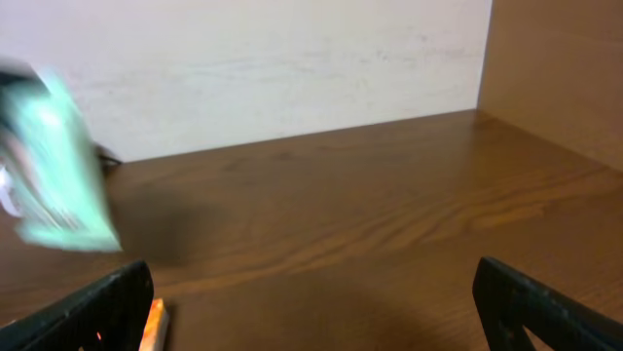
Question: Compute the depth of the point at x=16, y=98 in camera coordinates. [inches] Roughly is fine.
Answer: 8in, roughly.

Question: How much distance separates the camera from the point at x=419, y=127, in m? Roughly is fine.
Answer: I'd say 0.62m.

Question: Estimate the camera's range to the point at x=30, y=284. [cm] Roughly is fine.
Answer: Maybe 33cm.

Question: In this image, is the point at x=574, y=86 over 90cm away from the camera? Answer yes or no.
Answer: no

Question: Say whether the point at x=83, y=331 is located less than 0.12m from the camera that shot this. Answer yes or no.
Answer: yes

